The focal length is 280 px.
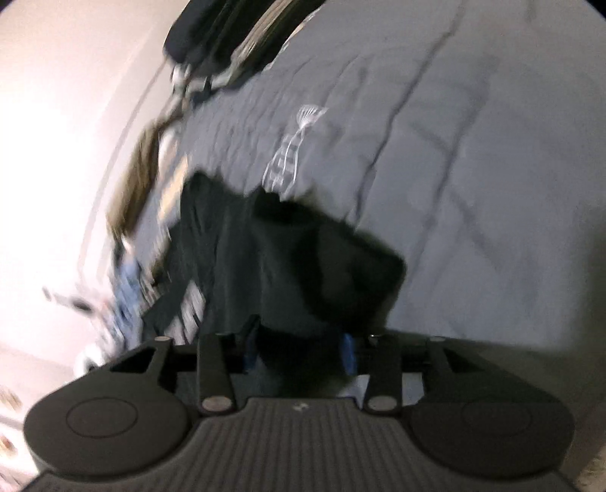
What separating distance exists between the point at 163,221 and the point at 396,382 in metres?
0.804

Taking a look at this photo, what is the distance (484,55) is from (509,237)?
4.79 inches

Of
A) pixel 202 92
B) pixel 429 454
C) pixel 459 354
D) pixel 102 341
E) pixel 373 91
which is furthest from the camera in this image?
pixel 102 341

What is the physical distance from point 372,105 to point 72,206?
6.330ft

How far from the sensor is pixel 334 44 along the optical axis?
27.0cm

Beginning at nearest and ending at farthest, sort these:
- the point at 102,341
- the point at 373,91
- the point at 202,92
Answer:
the point at 373,91, the point at 202,92, the point at 102,341

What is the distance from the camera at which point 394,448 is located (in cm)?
4.2

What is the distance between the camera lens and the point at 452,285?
0.107 meters

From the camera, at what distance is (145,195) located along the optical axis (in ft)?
4.166

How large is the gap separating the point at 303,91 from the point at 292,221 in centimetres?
18.9

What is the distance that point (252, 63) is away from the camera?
44.4cm

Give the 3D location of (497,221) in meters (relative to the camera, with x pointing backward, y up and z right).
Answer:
(-0.096, 0.013, 0.083)

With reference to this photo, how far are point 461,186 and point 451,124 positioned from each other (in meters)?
0.039

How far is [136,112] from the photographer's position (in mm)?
1326

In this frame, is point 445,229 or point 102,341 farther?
point 102,341

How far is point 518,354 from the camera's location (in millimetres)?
76

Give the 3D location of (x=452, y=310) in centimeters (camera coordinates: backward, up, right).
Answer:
(-10.4, -2.4, 6.4)

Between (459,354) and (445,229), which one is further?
(445,229)

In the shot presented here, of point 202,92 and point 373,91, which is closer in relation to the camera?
point 373,91

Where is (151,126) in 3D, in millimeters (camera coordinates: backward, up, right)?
(-1312, 711, -833)

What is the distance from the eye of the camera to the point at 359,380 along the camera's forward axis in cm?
12.0

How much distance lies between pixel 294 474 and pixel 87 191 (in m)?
1.929

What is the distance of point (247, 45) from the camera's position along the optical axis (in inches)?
16.78
